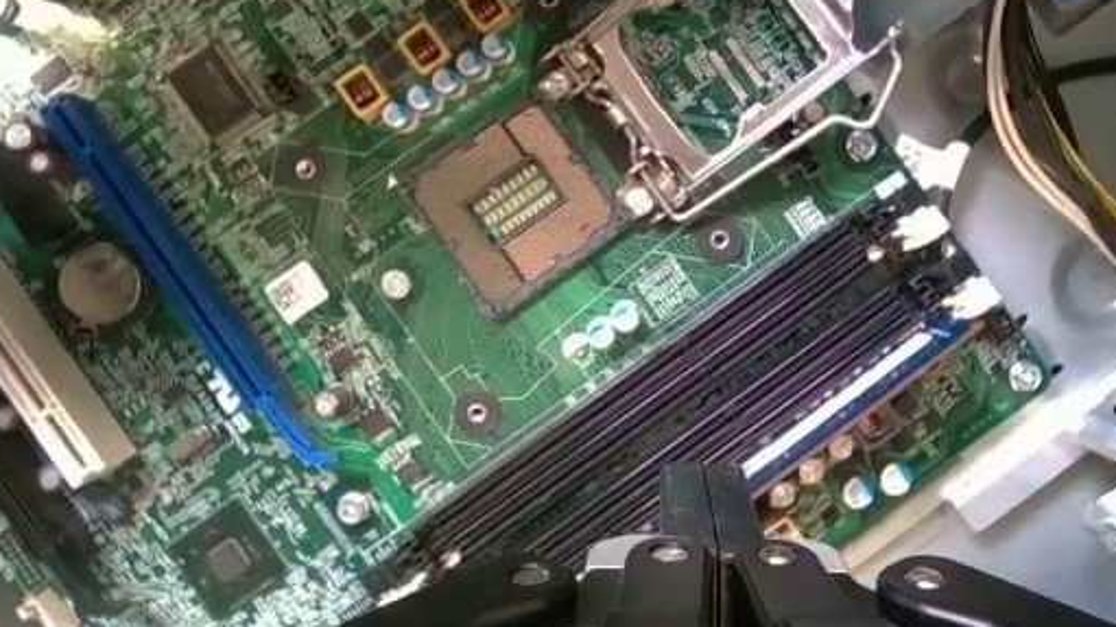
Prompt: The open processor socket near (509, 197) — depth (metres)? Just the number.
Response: 0.218

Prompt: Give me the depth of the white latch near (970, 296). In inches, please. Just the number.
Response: 8.0

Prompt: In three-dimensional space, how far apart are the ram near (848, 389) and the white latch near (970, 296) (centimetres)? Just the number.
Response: 3.7

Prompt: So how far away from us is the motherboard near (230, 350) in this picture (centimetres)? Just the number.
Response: 20.6

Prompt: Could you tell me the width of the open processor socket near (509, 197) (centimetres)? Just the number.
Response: 4.0

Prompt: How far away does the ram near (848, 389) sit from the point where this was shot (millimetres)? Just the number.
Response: 198

